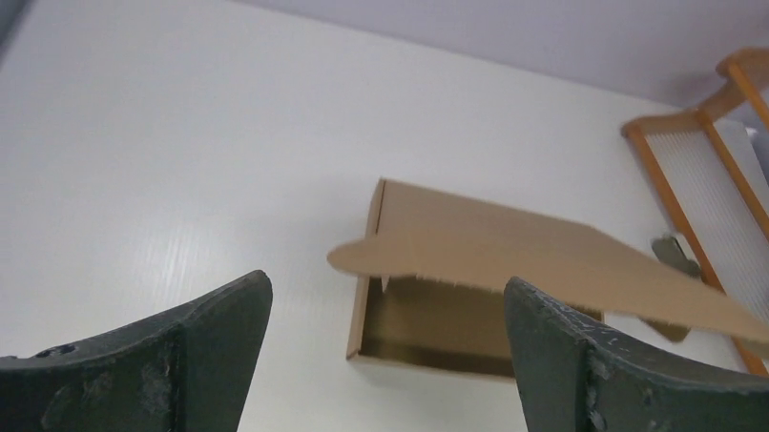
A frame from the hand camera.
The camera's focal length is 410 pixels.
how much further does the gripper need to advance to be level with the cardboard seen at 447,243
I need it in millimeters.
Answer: 84 millimeters.
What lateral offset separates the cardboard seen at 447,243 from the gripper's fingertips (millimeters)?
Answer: 34 millimeters to the right.
